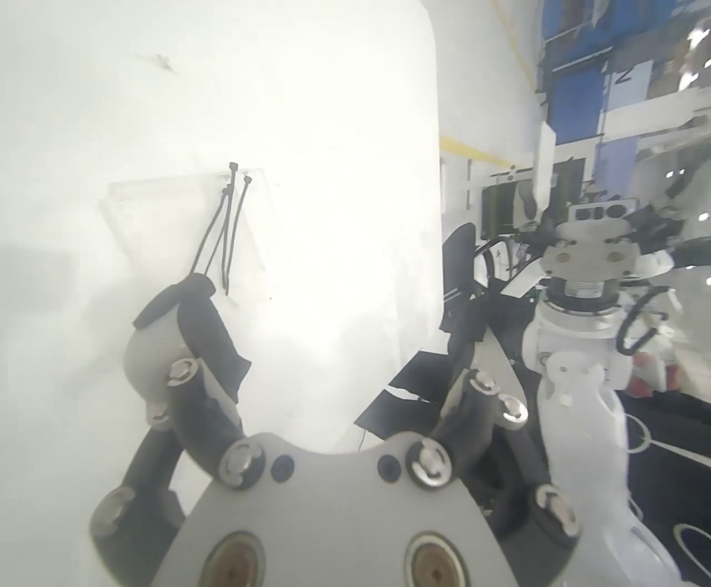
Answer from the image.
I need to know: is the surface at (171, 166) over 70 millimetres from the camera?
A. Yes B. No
A
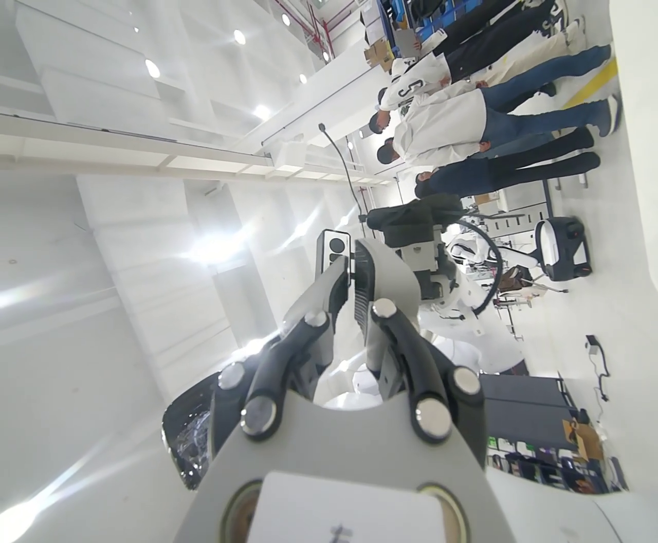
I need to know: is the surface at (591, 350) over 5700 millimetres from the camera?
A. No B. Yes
A
